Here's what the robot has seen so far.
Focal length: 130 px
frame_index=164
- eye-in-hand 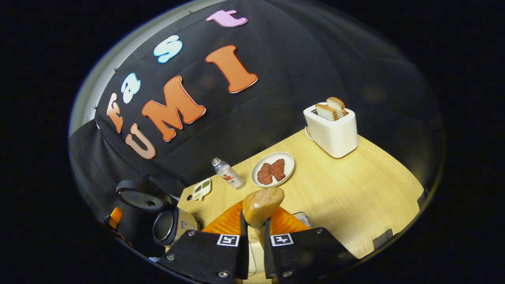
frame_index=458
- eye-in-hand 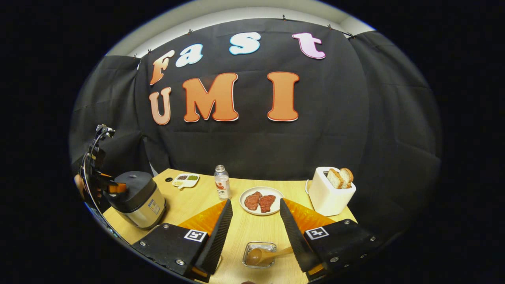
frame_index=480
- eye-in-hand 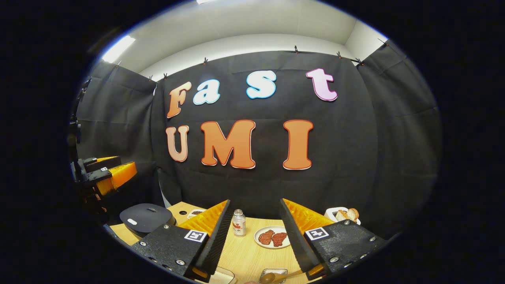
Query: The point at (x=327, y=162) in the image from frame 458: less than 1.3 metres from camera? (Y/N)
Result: Y
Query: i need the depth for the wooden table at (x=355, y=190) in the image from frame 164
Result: 0.250 metres
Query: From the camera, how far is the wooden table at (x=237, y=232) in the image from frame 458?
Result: 0.342 metres
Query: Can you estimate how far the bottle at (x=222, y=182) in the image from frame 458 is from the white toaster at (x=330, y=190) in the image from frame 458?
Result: 0.424 metres
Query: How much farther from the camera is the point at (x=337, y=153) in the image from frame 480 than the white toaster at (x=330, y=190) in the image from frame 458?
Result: 0.300 metres
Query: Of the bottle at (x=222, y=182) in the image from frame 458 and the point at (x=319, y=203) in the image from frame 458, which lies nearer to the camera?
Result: the point at (x=319, y=203) in the image from frame 458
